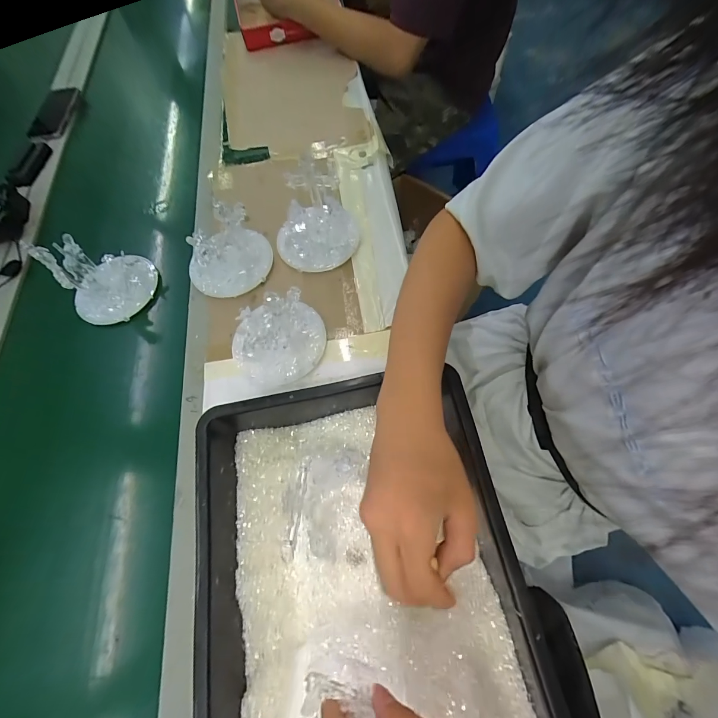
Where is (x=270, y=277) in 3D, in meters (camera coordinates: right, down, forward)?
(-0.141, -0.130, 0.539)

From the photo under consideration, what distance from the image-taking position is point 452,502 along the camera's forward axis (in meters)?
0.240

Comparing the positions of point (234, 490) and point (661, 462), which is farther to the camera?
point (234, 490)

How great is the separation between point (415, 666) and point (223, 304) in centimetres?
48.4

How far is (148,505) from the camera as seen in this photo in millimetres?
742

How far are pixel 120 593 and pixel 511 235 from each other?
0.936m

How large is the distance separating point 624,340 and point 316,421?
0.308m

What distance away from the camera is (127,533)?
70.7 centimetres

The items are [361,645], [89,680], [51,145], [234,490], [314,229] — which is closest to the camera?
[361,645]

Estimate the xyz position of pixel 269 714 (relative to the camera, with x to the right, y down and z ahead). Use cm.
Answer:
(-7.7, 30.5, 29.1)

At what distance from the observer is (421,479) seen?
237 mm

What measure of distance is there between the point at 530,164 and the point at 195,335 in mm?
463

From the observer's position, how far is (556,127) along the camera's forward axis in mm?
263

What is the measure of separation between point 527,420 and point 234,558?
37.4 cm

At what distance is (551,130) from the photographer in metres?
0.266

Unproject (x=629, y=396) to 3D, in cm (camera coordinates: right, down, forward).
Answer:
(20.6, 2.9, 25.8)

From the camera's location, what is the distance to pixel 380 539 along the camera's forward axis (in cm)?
22.8

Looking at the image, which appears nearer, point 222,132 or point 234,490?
point 234,490

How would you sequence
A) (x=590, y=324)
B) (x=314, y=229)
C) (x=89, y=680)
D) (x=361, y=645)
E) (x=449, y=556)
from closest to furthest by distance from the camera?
1. (x=449, y=556)
2. (x=590, y=324)
3. (x=361, y=645)
4. (x=314, y=229)
5. (x=89, y=680)

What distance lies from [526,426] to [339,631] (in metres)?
0.312

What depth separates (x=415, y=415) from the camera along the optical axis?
0.932 ft

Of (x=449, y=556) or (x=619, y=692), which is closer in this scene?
(x=449, y=556)

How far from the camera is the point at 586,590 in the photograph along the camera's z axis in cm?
80.7
